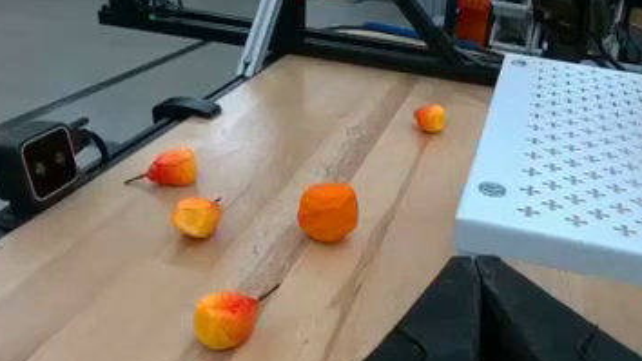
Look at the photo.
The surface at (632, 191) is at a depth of 0.20 m.
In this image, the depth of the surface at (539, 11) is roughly 0.69 m.
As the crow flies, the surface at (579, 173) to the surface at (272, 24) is 0.60 m.
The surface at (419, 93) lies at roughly 0.70 m from the camera.
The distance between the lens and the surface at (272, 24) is 0.76 m.
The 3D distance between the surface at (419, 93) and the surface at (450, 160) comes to 0.19 m.
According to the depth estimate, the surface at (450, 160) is 0.54 m from the camera.
